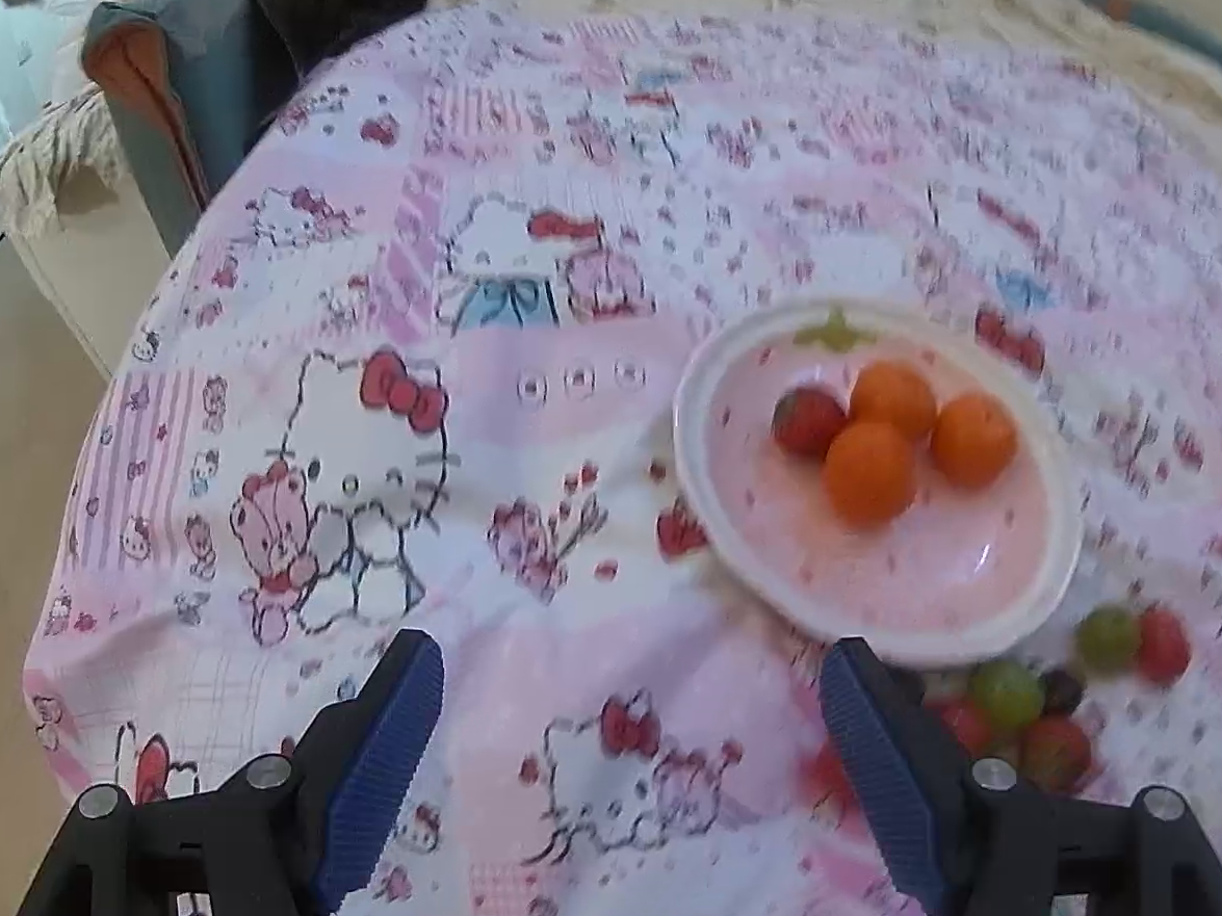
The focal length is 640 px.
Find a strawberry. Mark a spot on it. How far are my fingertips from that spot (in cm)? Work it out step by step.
Where the fingertips would meet: at (628, 645), depth: about 13.1 cm
Strawberry: at (808, 422), depth: about 26.8 cm
Ahead = object depth - fingertip depth = 26.8 - 13.1 = 13.7 cm
Right of the fingertips: about 7.7 cm
Down from the fingertips: about -5.9 cm
Distance = sqrt(ahead^2 + right^2 + down^2) = sqrt(13.7^2 + 7.7^2 + (-5.9)^2) = 16.8 cm
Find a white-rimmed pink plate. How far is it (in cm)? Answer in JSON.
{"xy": [938, 581], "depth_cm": 25.3}
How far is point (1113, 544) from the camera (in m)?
0.24
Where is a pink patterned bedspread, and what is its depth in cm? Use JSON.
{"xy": [522, 311], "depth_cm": 29.8}
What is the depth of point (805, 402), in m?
0.27
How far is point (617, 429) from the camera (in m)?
0.28
